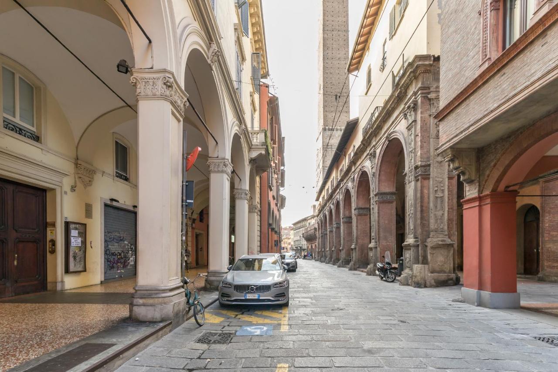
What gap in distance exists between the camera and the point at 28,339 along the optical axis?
4875 millimetres

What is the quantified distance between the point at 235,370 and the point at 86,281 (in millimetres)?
9321

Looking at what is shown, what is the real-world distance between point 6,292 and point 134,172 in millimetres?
7415

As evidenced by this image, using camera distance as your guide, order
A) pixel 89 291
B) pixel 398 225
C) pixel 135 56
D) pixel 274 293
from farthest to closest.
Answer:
pixel 398 225, pixel 89 291, pixel 274 293, pixel 135 56

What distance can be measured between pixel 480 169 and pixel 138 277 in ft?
29.9

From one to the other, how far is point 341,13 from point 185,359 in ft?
224

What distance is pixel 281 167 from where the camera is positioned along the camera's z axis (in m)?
63.2

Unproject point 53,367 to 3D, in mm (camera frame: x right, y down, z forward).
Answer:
(-2439, 1961, 3646)

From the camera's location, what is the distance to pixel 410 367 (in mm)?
4352

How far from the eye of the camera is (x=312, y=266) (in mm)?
35781

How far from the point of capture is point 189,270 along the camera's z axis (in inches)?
813

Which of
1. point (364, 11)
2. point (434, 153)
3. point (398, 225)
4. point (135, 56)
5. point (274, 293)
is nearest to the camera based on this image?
point (135, 56)

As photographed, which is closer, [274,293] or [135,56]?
[135,56]

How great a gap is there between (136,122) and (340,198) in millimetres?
24665

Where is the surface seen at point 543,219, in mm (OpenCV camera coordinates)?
(11961, 1499, 15258)

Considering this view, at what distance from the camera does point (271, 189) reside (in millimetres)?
33844

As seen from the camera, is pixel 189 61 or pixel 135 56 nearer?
pixel 135 56

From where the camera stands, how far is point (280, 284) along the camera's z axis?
8.37 meters

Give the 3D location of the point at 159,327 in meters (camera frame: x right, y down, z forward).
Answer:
(-1.96, 2.31, 5.52)

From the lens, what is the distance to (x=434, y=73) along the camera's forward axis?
44.3 ft

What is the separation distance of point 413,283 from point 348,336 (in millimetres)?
8684

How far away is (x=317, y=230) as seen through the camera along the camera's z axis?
223ft
